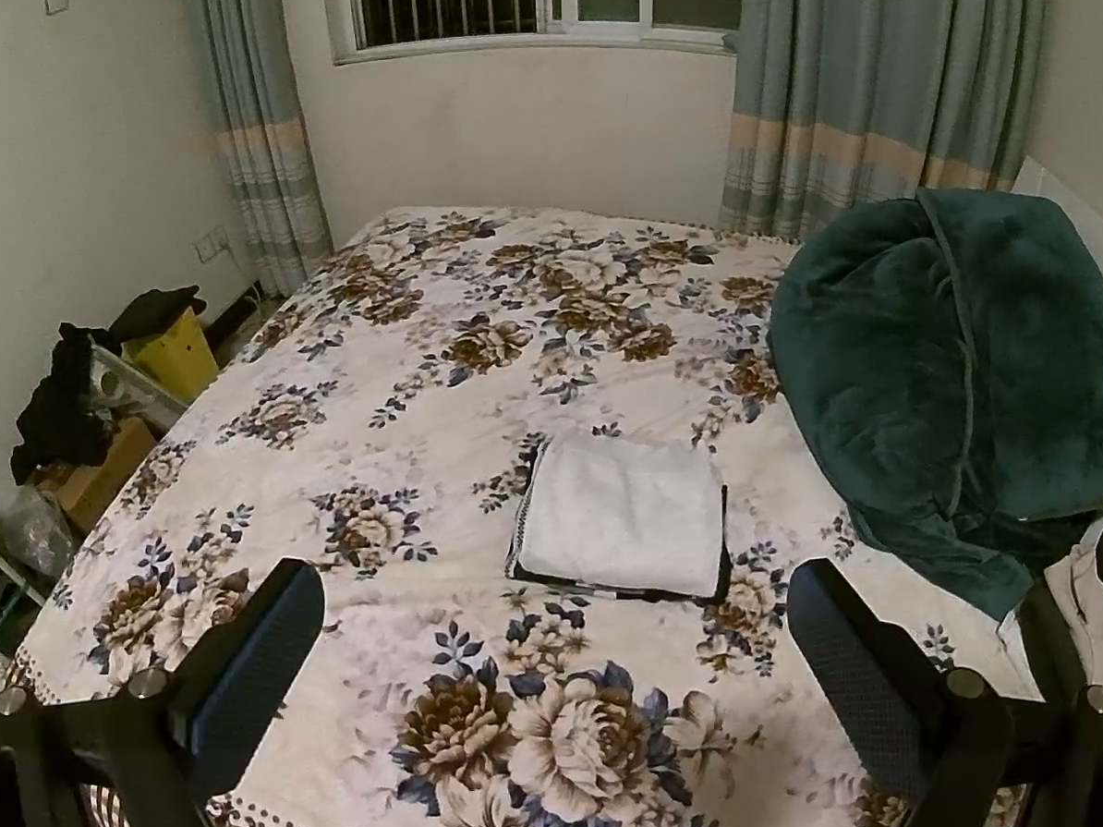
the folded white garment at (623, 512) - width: 27cm
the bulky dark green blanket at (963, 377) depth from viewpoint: 77cm
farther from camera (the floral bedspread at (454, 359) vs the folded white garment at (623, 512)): the floral bedspread
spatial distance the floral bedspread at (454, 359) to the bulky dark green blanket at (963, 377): 92cm
